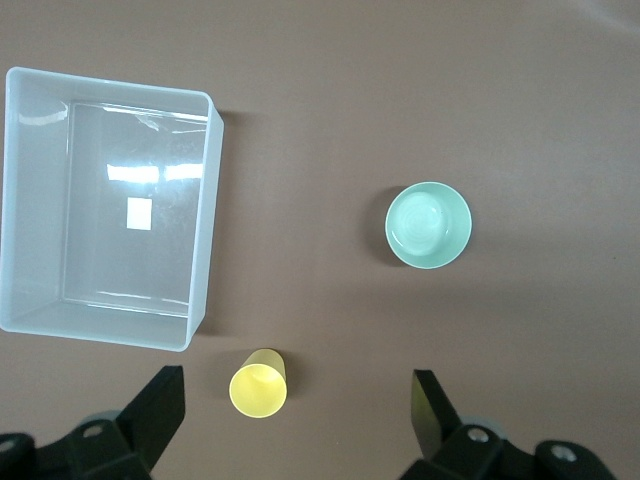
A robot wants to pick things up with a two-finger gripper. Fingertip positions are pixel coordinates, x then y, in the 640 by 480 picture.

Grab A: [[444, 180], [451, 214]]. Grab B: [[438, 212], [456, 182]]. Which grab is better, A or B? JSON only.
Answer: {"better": "B", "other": "slips"}

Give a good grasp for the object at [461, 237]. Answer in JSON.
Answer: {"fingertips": [[415, 272], [420, 250]]}

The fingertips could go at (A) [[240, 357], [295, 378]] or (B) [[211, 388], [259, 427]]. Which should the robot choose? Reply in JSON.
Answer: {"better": "A", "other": "misses"}

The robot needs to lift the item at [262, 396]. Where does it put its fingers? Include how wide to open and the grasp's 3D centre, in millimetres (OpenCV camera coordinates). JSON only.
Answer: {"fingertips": [[236, 359], [293, 377]], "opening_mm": 90, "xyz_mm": [-88, 188, 586]}

